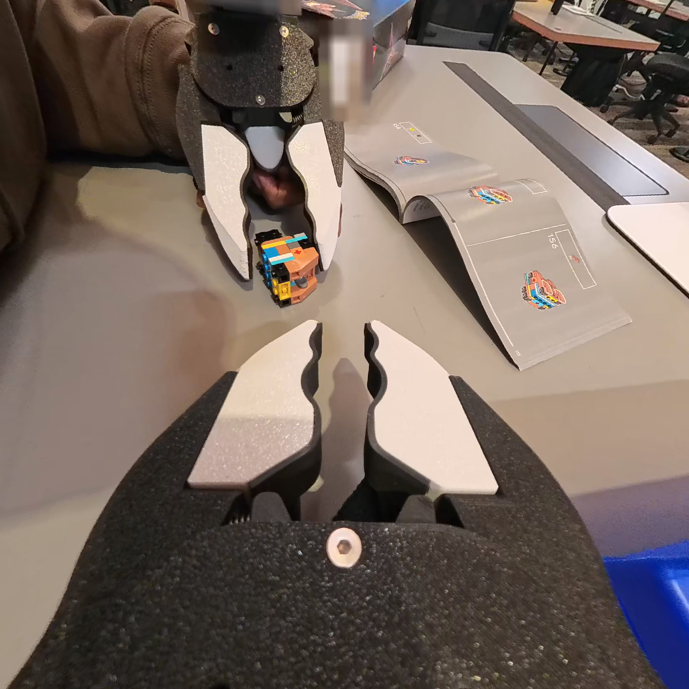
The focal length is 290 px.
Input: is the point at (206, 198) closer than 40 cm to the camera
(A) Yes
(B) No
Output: A
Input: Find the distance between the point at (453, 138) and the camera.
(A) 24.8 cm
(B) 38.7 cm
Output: B
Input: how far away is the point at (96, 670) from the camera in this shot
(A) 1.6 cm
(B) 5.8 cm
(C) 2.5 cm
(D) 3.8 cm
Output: D
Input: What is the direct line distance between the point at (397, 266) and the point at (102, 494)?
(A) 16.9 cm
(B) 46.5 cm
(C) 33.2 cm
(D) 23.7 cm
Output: D
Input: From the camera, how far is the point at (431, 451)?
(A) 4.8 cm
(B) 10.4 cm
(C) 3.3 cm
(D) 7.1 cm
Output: D
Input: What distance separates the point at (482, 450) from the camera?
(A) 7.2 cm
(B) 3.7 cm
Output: A
